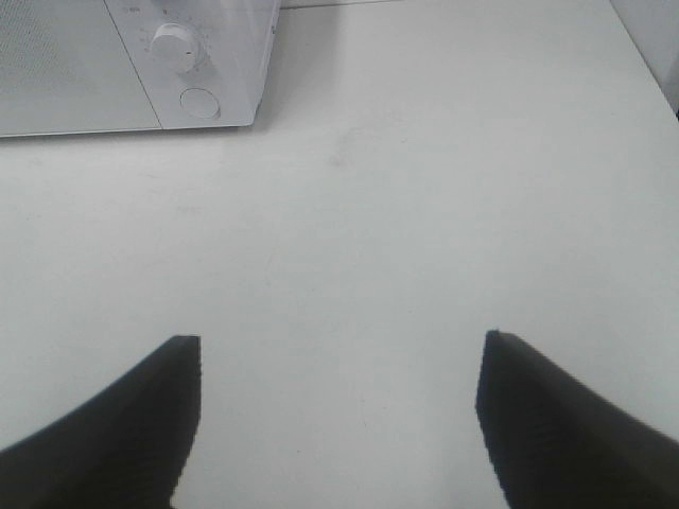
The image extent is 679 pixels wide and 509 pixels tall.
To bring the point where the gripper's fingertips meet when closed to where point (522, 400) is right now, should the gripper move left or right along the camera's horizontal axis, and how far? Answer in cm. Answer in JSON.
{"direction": "right", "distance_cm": 3.4}

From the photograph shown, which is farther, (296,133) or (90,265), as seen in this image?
(296,133)

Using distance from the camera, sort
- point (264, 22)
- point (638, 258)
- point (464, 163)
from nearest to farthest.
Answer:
point (638, 258), point (464, 163), point (264, 22)

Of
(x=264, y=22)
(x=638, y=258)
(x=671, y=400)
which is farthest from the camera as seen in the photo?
(x=264, y=22)

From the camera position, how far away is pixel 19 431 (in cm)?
35.1

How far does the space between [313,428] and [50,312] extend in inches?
8.92

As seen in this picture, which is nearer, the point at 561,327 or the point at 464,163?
the point at 561,327

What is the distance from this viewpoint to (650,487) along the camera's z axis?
6.3 centimetres

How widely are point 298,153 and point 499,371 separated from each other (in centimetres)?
41.5

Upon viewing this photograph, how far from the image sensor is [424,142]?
499 millimetres

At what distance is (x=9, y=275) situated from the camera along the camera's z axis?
1.432 feet

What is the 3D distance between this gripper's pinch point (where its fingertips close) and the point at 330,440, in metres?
0.232

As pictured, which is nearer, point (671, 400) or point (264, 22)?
point (671, 400)

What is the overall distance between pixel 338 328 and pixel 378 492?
0.111 meters

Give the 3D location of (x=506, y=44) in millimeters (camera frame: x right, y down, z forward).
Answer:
(185, -210, 591)

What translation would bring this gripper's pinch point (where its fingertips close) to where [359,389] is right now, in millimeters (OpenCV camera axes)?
(13, 72, 230)

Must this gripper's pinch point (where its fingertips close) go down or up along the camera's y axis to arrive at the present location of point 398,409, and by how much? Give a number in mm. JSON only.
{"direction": "down", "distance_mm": 82}

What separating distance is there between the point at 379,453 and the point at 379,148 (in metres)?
0.276

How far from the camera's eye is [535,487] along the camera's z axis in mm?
94

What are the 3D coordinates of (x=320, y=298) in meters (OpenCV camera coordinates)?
(-0.014, 0.049, 0.399)

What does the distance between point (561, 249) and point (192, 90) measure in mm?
339

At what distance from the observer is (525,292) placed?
38.8 centimetres

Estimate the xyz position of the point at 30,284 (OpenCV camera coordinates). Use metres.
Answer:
(-0.247, 0.041, 0.428)

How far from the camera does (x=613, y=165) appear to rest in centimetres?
46.2

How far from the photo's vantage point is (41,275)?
0.434 meters

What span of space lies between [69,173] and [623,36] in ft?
1.942

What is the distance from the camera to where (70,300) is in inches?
16.37
